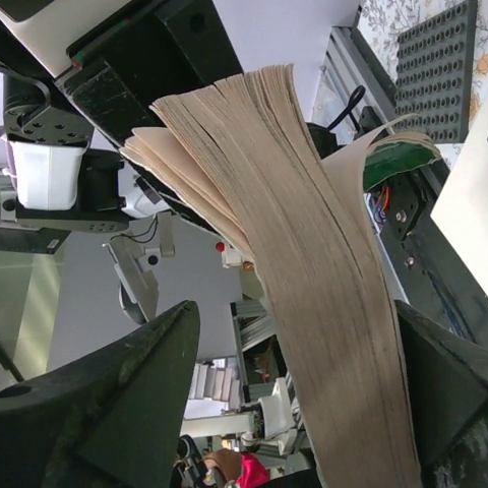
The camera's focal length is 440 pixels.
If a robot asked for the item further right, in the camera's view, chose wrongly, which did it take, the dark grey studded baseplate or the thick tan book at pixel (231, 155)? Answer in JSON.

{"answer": "the thick tan book"}

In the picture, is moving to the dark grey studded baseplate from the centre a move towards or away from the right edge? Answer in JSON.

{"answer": "towards"}

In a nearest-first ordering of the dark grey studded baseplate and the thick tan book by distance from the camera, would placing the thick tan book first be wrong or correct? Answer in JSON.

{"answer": "correct"}

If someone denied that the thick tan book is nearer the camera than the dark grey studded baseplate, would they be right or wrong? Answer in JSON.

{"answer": "wrong"}

